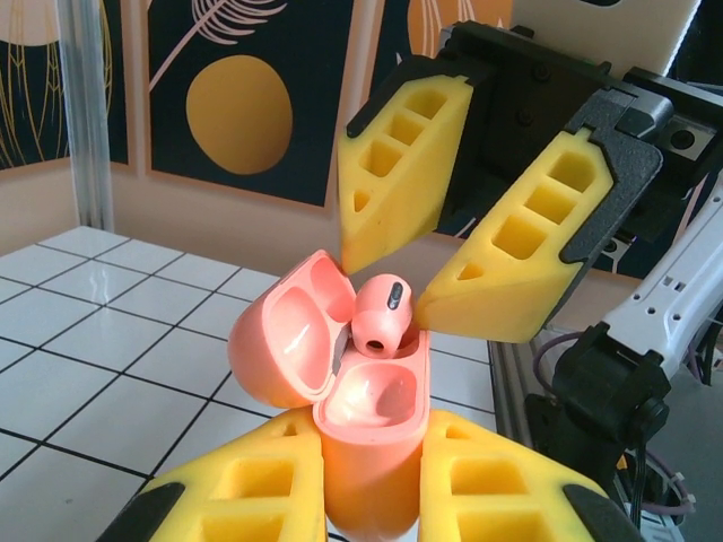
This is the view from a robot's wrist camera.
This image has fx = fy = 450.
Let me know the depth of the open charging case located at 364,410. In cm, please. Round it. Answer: 9 centimeters.
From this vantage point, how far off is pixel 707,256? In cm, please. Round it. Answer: 37 centimeters.
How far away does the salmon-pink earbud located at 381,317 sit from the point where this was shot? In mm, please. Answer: 105 millimeters.
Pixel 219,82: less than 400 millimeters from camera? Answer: No.
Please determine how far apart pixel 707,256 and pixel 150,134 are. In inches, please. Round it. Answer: 30 inches.
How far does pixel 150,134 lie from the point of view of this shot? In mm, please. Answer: 737 millimeters.
